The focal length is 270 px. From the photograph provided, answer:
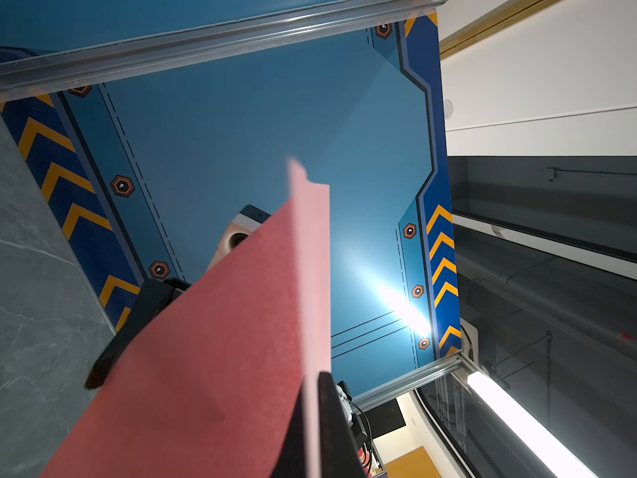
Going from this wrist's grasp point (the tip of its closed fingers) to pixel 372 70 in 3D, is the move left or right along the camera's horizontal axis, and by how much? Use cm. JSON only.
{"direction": "right", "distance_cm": 13.3}

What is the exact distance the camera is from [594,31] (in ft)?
3.893

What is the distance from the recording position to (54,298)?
1.530 ft

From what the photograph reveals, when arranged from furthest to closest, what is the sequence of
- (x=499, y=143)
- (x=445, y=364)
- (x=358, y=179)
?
(x=499, y=143) → (x=445, y=364) → (x=358, y=179)

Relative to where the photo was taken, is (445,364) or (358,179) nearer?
(358,179)

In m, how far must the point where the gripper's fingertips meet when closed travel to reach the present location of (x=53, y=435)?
0.540

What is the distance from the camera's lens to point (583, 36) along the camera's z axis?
4.039 feet

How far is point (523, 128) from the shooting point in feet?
5.340

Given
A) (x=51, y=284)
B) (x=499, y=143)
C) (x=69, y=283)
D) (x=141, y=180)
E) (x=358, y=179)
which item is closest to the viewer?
(x=51, y=284)

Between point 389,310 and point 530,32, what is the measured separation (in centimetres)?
165.6

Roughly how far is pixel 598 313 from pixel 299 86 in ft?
7.886

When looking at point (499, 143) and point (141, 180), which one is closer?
point (141, 180)

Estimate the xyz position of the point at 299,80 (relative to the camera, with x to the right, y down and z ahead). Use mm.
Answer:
(-46, -349, 623)

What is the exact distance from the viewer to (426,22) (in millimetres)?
661

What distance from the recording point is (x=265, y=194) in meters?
0.670

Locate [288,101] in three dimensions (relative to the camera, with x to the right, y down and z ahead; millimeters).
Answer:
(-71, -304, 630)

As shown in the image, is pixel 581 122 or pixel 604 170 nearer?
pixel 581 122

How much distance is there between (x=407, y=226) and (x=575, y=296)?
204.0 centimetres

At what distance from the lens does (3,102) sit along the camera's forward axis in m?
0.501

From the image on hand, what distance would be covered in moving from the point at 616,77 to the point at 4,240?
2.067 meters

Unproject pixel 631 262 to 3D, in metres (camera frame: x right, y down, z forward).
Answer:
(1.555, 0.107, 1.326)

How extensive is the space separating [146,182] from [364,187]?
1.726ft

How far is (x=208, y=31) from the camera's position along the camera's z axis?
1.738 feet

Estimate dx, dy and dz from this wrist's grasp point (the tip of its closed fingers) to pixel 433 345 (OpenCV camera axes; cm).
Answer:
(40.2, 30.1, 84.5)

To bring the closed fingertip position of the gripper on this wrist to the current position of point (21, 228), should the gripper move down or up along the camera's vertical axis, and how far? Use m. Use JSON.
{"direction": "up", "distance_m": 0.066}

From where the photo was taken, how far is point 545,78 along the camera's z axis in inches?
56.15
